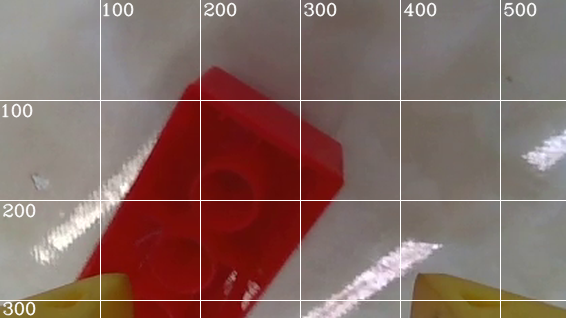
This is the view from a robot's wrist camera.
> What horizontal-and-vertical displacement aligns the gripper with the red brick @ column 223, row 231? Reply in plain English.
0.9 cm to the left and 0.8 cm up should do it.
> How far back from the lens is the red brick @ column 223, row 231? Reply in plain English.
Roughly 9.8 cm from the viewpoint.
